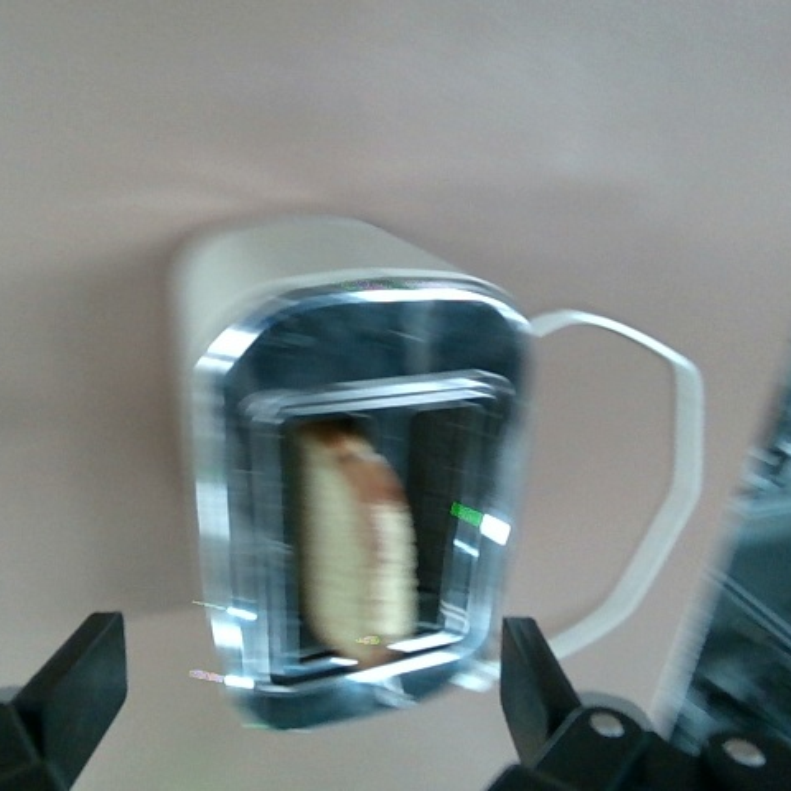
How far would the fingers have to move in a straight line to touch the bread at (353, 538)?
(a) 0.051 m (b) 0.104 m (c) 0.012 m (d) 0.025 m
b
